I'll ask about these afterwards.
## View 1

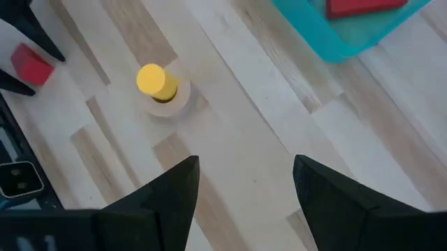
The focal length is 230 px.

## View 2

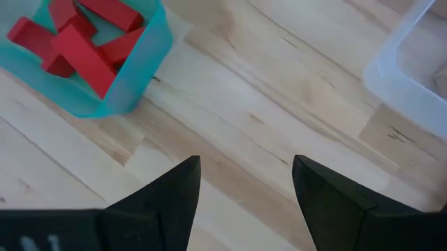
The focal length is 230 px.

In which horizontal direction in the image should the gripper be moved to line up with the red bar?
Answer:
Left.
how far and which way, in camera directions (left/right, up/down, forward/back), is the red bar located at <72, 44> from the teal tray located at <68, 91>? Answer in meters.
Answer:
0.017 m right; 0.045 m up; 0.019 m back.
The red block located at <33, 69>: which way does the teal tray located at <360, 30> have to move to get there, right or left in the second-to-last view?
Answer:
Left.
